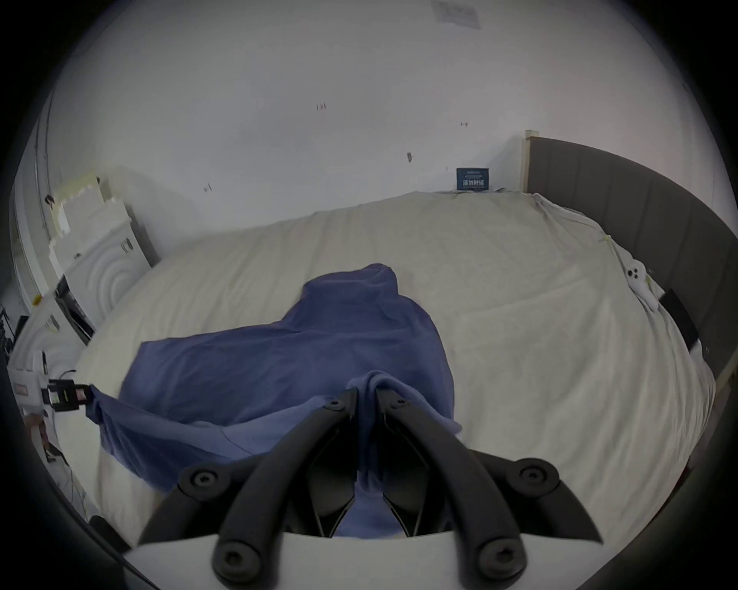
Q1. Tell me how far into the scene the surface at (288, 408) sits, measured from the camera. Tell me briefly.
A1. It's about 22.7 centimeters away.

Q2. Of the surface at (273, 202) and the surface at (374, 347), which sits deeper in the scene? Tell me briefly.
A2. The surface at (273, 202).

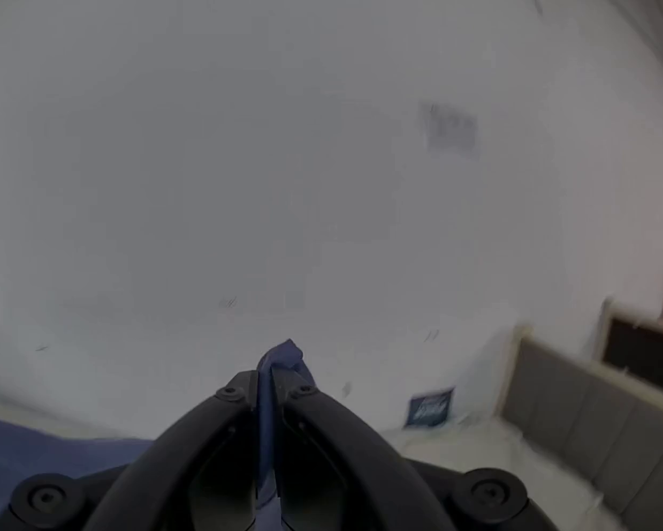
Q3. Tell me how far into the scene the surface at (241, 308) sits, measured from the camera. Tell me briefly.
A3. It's about 78.2 centimeters away.

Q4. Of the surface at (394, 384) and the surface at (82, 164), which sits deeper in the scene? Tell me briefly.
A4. The surface at (394, 384).

